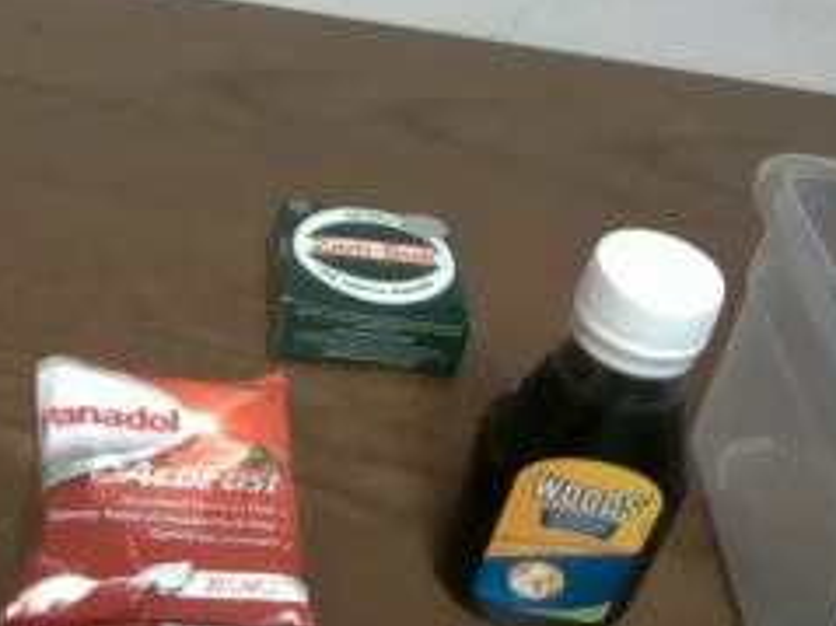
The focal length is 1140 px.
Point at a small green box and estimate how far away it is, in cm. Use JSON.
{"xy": [372, 292], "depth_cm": 37.0}
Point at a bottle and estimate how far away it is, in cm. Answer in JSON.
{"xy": [571, 491], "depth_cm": 26.6}
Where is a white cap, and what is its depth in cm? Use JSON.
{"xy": [652, 292], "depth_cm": 23.9}
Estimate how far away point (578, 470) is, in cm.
26.2
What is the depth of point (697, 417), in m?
0.371
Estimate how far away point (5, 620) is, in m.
0.245
